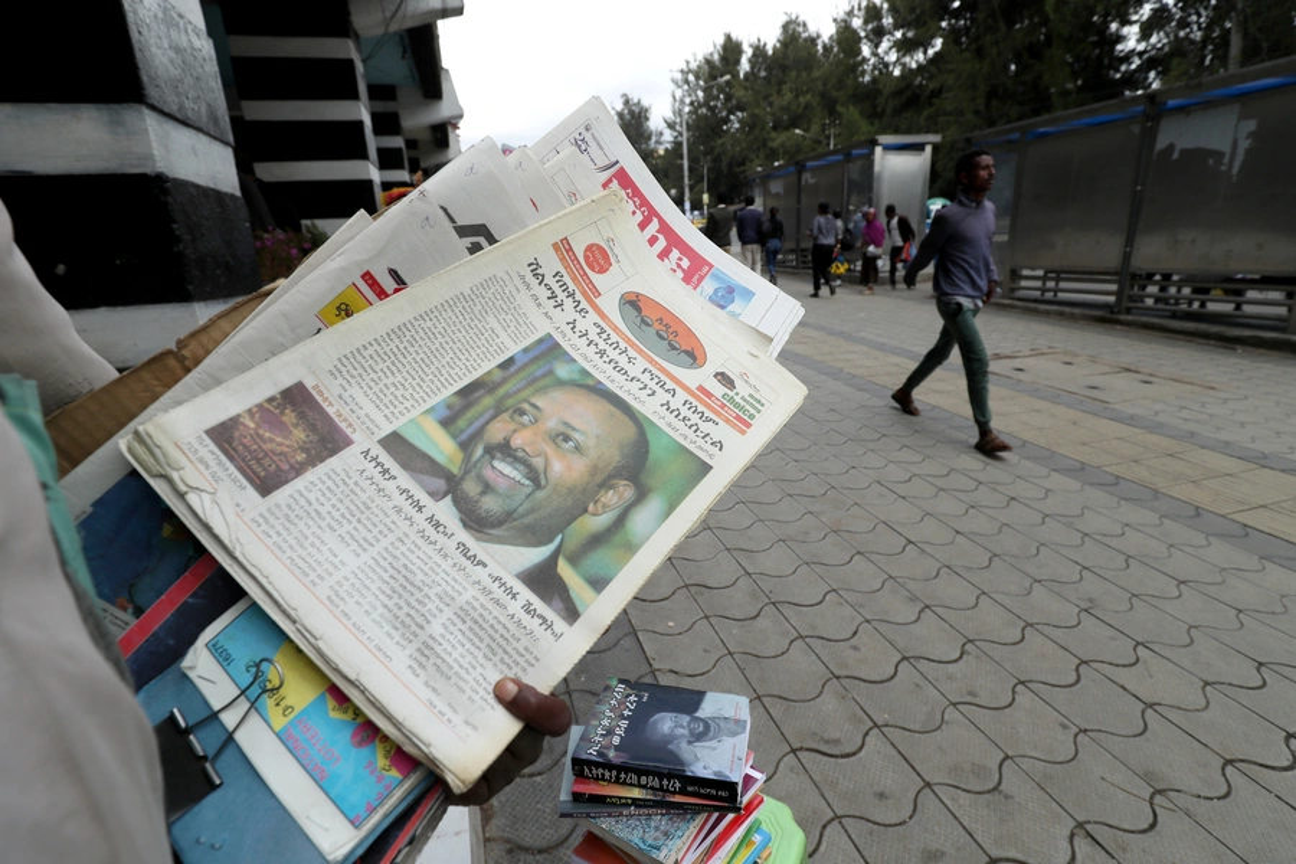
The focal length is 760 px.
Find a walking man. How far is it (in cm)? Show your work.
Pixel: (961, 291)
Edge pixels: (966, 153), (978, 450)
Span in pixels = √((978 - 966)² + (450 - 153)²) = 297 px
Real span ≈ 170.0 cm
Depth = focal length × real span / span in pixels = 760 × 170.0 / 297 = 435.0 cm
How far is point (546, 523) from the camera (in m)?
1.105
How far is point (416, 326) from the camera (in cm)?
118.8
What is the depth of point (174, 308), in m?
1.997
